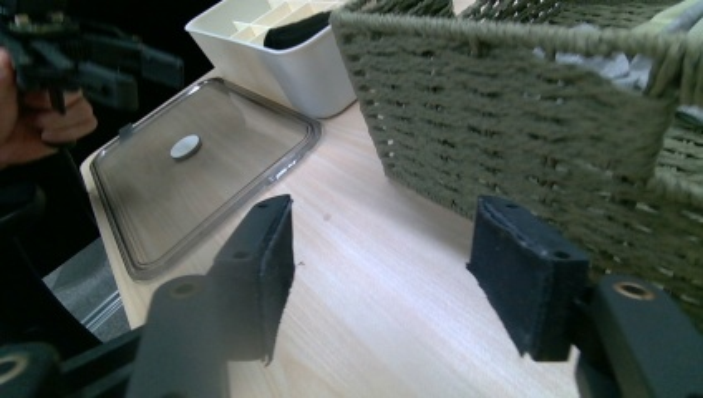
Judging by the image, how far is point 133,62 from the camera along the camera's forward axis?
312 mm

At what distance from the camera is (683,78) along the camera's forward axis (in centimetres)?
9.1

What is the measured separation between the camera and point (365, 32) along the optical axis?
171mm

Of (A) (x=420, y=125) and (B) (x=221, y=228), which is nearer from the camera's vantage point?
(A) (x=420, y=125)

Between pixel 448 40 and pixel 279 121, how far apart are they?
25.3 cm

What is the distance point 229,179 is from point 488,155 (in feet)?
0.79

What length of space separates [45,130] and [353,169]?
0.27m

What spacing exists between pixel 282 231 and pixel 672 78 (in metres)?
0.11

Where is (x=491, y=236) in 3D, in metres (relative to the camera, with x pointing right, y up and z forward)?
(0.034, -0.009, 0.087)

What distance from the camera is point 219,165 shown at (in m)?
0.35

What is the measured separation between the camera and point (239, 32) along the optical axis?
46.8 cm

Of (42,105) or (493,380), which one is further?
(42,105)

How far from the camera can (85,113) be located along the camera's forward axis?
32.2 centimetres

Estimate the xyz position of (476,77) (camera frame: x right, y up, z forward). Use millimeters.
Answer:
(49, 47, 140)

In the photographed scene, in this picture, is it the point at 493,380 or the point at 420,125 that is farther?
the point at 420,125

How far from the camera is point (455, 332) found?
174 millimetres

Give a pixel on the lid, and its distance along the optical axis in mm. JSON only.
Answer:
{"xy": [216, 166], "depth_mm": 353}

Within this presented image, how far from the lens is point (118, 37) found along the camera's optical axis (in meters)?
0.31

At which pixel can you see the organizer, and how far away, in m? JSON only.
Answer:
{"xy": [307, 75], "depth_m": 0.303}
